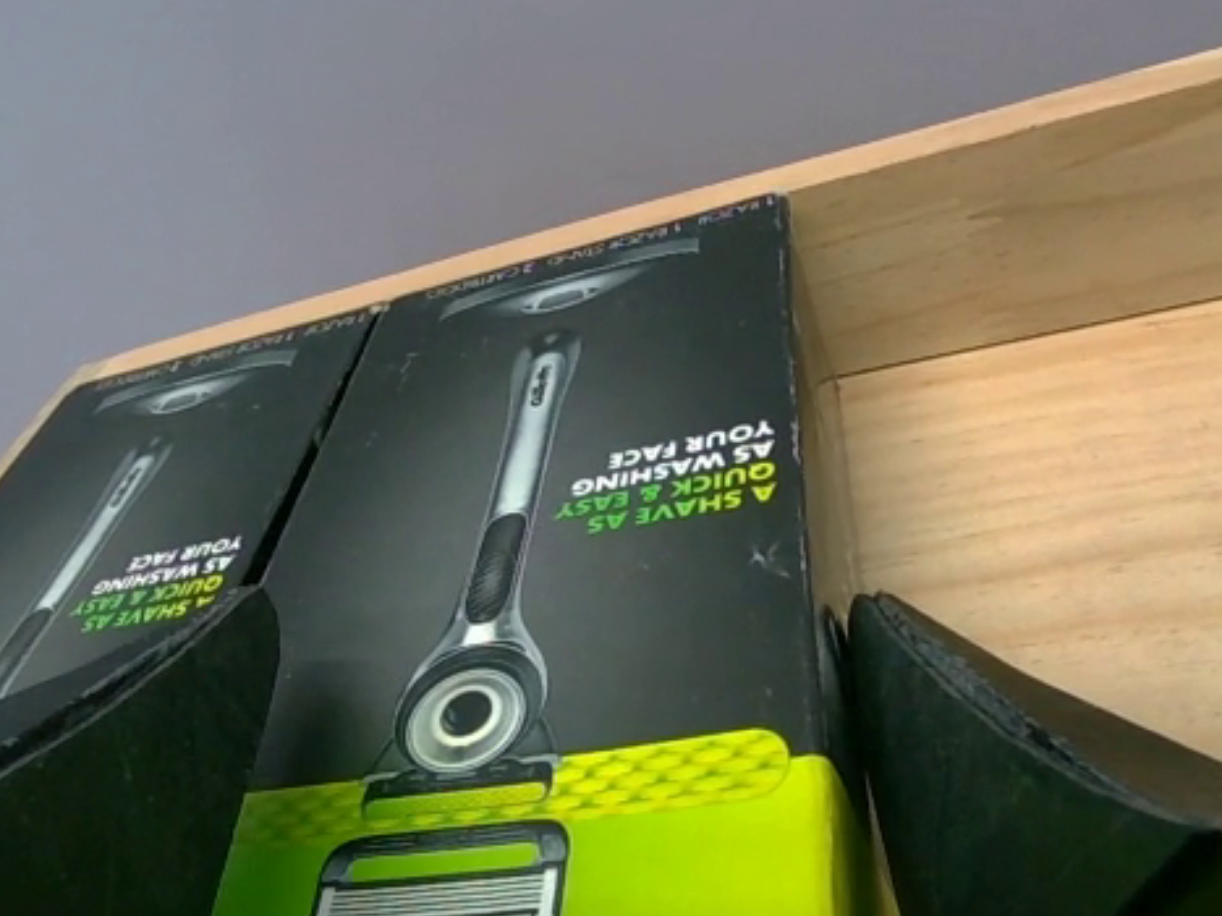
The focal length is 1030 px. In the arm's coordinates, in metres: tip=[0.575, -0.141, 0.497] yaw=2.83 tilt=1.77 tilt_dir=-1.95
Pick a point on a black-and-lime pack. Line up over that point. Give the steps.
Black-and-lime pack: pixel (548, 859)
Spot straight below the gripper: (564, 608)
Offset right in the image ~ 0.001 m
Offset up in the image ~ -0.041 m
Image right, in the arm's axes = (cos(yaw), sin(yaw)) = (cos(2.83), sin(2.83)) = (-0.952, 0.307)
Image up, in the arm's axes = (-sin(yaw), cos(yaw)) = (-0.307, -0.952)
Move = offset right * image right + offset up * image up = 0.001 * (-0.952, 0.307) + (-0.041) * (-0.307, -0.952) = (0.012, 0.039) m
Goal = tip + move = (0.575, -0.141) + (0.012, 0.039) = (0.587, -0.102) m
Length of the move = sqrt(0.012**2 + 0.039**2) = 0.041 m
Already lined up (within 0.02 m)? 0.041 >= 0.02, so no
